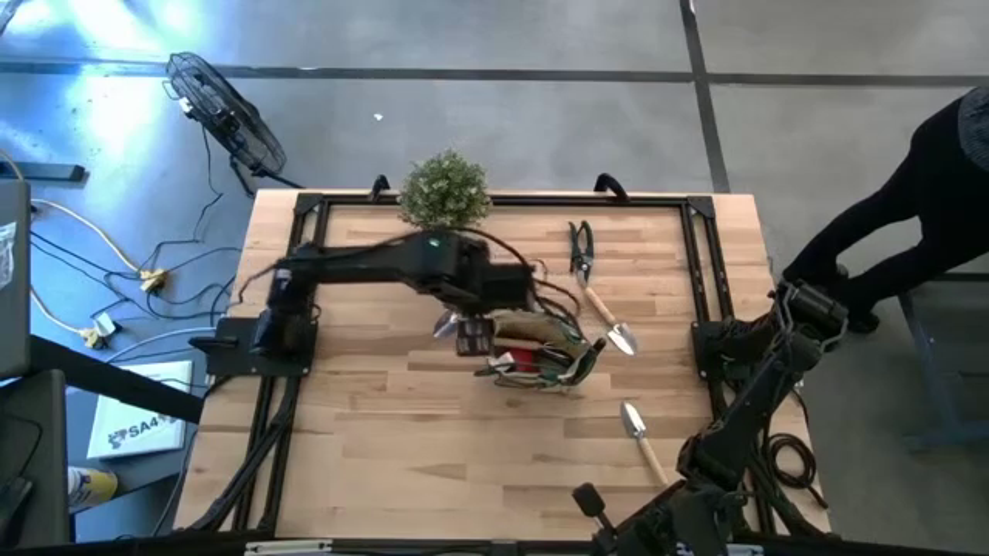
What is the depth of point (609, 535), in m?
0.620
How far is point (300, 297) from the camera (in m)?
0.672
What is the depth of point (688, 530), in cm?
54.1
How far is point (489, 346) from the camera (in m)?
0.738
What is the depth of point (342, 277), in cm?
63.1
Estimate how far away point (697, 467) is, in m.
0.631
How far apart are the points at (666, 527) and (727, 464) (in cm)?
11.0
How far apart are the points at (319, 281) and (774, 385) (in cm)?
60.0
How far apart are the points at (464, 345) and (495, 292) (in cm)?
14.1
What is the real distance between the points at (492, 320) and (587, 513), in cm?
30.2
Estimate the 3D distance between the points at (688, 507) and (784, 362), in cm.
22.1
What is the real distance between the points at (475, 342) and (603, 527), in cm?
30.3
